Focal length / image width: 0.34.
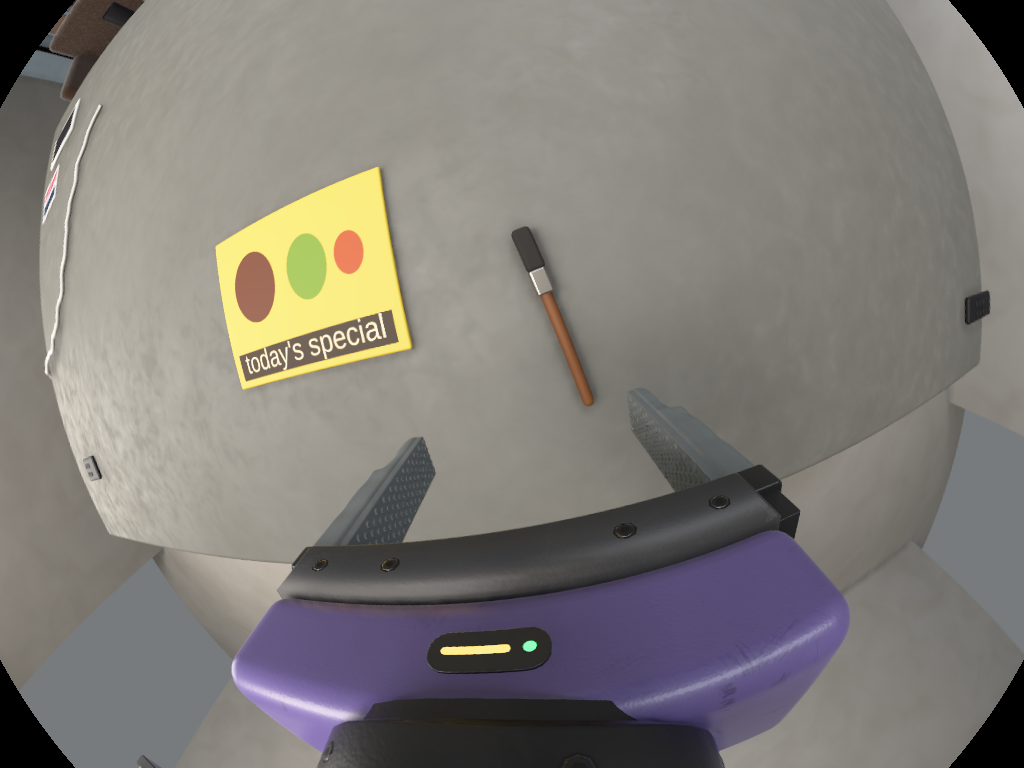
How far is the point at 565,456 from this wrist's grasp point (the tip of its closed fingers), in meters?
0.20

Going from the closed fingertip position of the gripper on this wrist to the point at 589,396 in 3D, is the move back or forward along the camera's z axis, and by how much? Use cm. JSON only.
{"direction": "forward", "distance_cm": 15.7}

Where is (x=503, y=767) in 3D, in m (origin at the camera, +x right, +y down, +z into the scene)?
(-0.001, 0.036, 0.019)

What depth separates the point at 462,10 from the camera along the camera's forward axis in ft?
0.79

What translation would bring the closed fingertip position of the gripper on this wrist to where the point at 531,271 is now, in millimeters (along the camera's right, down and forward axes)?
(10, -130, 126)

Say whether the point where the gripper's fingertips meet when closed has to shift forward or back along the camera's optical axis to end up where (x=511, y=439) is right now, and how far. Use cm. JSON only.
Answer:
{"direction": "forward", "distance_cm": 18.5}

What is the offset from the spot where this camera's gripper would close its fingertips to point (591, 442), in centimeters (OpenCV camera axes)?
(7.7, 3.5, 18.1)

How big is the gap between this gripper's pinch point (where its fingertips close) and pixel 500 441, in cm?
19.0

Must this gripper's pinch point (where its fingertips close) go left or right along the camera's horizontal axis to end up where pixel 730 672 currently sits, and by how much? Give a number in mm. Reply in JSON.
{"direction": "right", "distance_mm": 19}

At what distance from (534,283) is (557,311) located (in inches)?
1.34

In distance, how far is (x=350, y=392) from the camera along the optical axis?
14.35 inches

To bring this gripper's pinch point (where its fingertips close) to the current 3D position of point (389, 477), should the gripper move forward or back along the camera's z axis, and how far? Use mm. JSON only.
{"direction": "back", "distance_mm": 42}

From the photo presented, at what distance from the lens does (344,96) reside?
27.7cm

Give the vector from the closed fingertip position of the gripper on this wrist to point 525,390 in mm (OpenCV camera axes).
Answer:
(5, -21, 170)

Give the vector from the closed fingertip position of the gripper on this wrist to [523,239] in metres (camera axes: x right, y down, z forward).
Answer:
(0.002, -0.159, 0.118)

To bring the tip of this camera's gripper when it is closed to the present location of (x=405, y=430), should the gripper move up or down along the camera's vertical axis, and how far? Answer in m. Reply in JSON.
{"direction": "down", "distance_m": 0.024}

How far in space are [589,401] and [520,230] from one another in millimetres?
177

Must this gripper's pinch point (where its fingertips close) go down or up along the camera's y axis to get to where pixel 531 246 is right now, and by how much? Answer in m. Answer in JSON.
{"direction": "up", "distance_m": 0.153}

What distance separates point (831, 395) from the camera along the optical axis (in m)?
0.34
